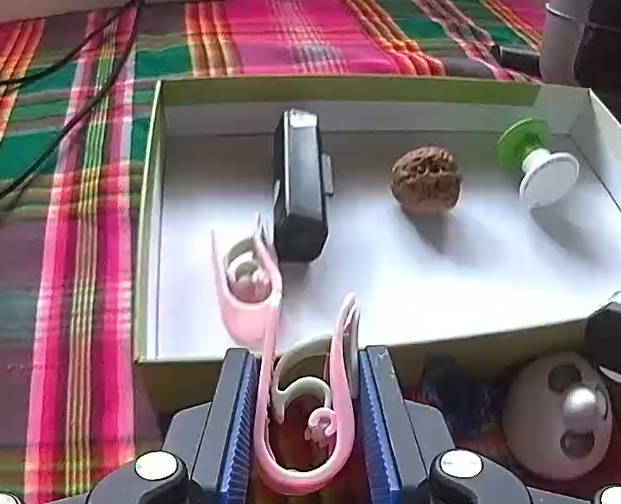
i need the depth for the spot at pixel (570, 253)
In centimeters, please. Somewhere near 22.9 centimeters.
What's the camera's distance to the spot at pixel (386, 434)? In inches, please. The camera is 3.5 inches from the spot at pixel (386, 434).
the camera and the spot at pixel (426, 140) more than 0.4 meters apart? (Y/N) N
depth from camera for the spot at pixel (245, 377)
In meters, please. 0.109 meters.
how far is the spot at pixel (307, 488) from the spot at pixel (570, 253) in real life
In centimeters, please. Straight line: 18.1 centimeters.
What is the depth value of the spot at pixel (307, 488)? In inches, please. It's roughly 4.2 inches from the lens.
